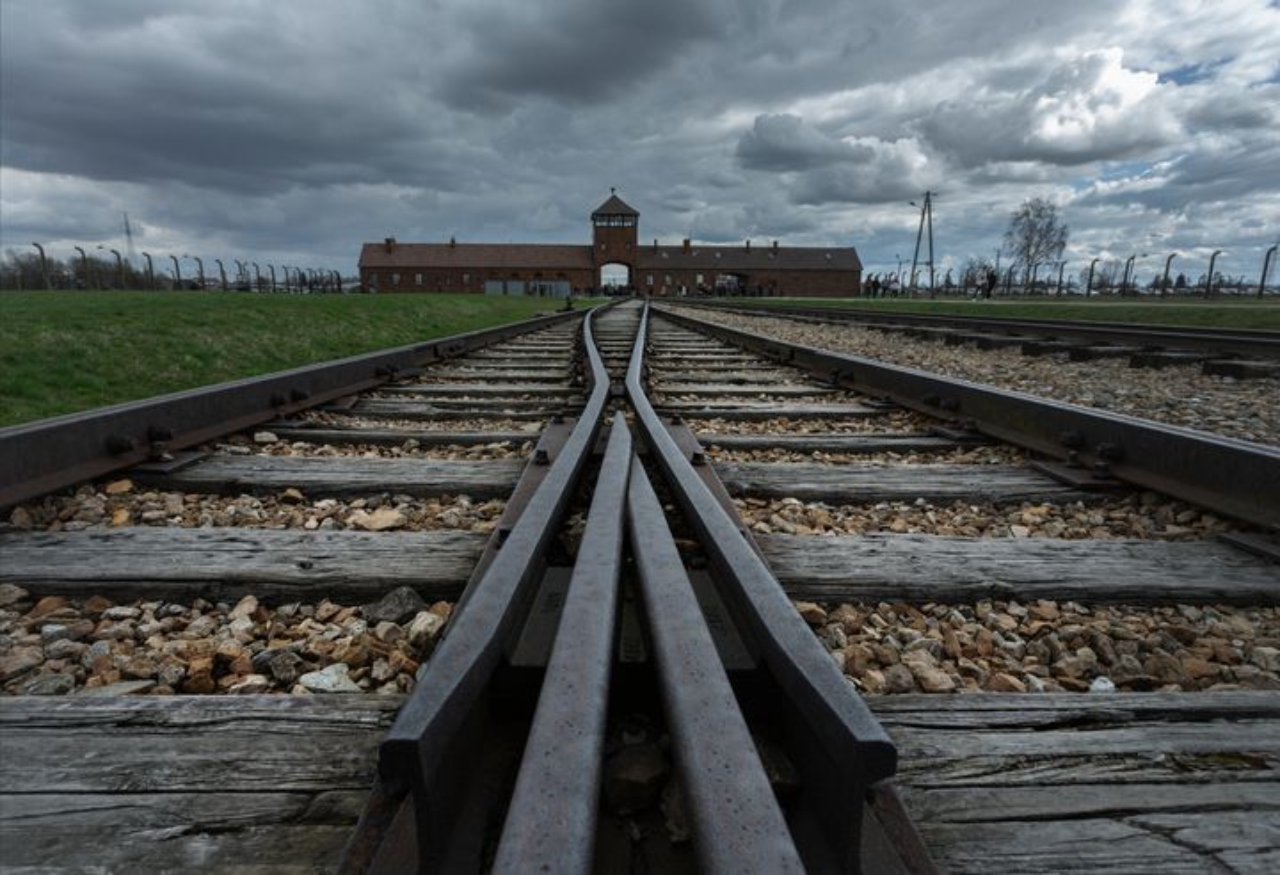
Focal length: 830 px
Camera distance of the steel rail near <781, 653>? 2.19 m
